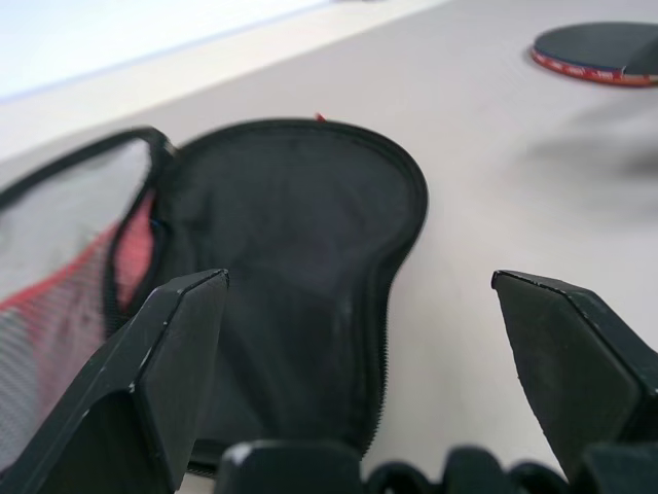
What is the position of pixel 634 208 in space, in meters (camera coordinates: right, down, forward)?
(0.176, -0.024, 0.232)

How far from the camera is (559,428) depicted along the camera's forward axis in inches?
2.98

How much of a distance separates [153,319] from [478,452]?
0.181 feet

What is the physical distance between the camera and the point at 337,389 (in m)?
0.169

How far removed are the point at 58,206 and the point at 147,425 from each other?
0.289 metres

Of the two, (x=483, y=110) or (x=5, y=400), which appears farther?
(x=483, y=110)

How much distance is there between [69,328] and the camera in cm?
20.7

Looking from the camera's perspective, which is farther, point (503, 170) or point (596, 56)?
point (596, 56)

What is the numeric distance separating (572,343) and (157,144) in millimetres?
329

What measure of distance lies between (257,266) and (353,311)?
63 mm

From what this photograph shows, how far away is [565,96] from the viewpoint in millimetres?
353

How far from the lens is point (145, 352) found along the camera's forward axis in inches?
2.47

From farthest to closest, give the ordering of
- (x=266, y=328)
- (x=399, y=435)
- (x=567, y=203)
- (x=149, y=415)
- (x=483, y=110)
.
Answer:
(x=483, y=110) > (x=567, y=203) > (x=266, y=328) > (x=399, y=435) > (x=149, y=415)

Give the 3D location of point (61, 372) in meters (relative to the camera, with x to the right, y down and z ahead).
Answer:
(-0.127, 0.058, 0.189)

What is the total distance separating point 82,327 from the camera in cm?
20.6

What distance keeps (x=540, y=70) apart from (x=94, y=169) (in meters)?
0.424

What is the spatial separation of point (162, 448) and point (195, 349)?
0.063 feet

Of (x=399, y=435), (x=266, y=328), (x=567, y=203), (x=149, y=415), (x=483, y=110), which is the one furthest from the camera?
(x=483, y=110)

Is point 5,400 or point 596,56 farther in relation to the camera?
point 596,56

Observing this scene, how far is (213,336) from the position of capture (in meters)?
0.092

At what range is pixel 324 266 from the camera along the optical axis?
8.63 inches

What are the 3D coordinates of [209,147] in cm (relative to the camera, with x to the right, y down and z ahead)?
(-9.4, -7.9, 31.4)

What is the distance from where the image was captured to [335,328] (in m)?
0.189
